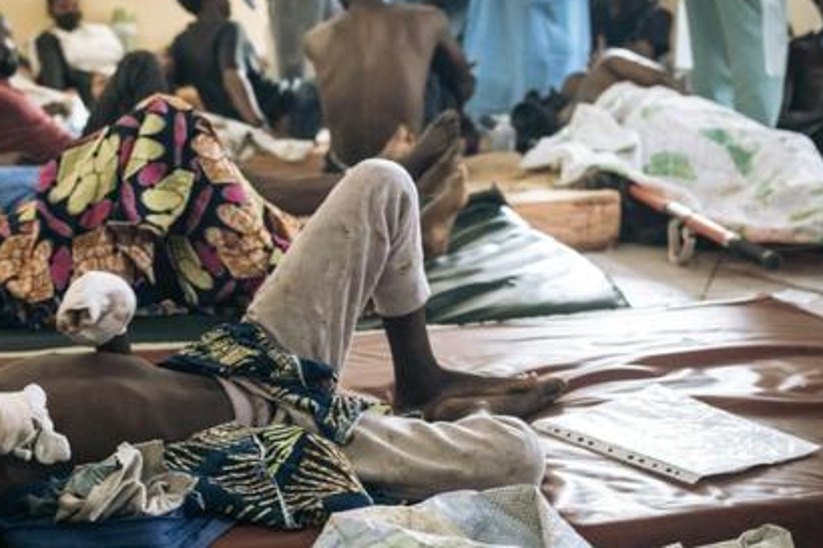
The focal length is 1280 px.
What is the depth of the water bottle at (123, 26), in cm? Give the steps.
Edge pixels: (114, 9), (138, 47)
Physical span ≈ 30.1 cm
Span in the image = √((138 - 114)² + (47 - 9)²) = 45 px
Distance = focal length · physical span / span in the image = 1280 · 30.1 / 45 = 856.2 cm
